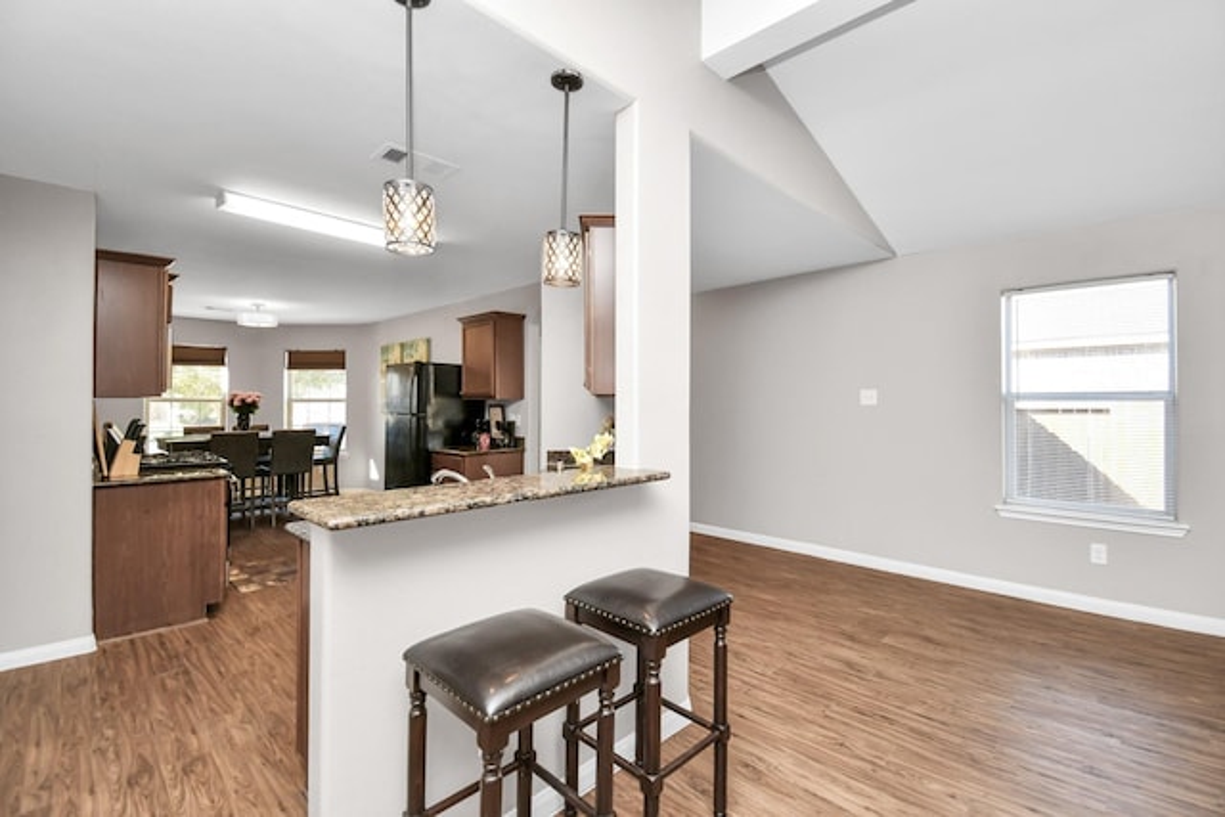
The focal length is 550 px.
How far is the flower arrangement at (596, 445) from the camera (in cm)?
208.9
